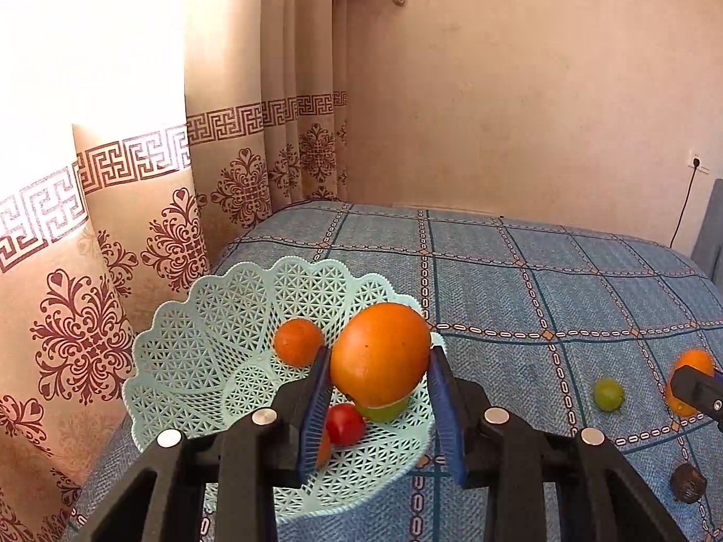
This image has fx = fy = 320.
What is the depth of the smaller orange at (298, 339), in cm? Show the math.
True size ≈ 3.7 cm
Edge pixels: (285, 363), (309, 320)
Size in pixels = √((309 − 285)² + (363 − 320)²) = 49 px
Distance = focal length × true size ÷ size in pixels = 320 × 3.7 ÷ 49 = 24.2 cm
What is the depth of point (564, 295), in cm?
33.4
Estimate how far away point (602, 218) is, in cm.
105.5
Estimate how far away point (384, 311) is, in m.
0.12
